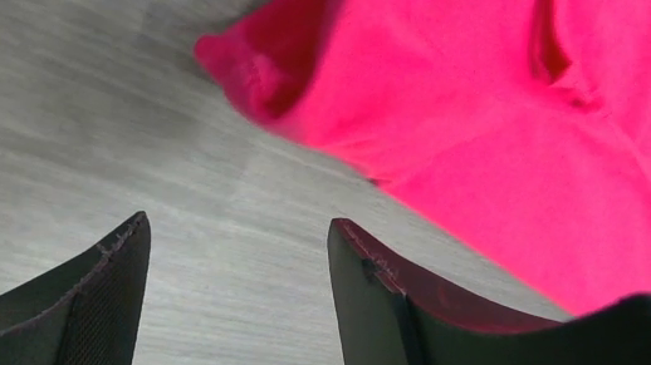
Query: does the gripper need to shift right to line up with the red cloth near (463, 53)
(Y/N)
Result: Y.
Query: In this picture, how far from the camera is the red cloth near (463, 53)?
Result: 0.231 metres.
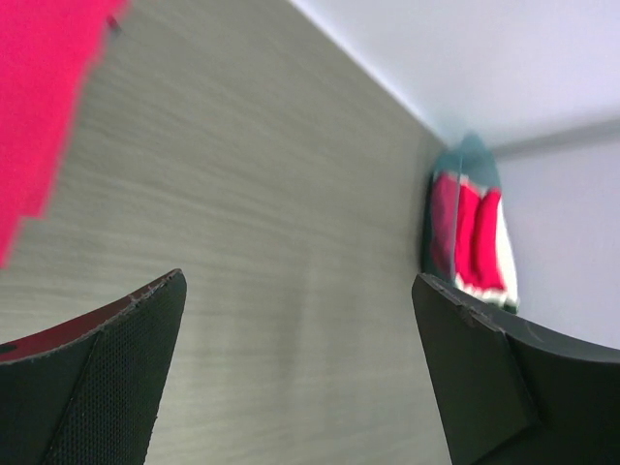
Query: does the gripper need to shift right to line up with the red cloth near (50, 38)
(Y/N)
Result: N.
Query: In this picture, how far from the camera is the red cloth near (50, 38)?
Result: 0.297 metres.
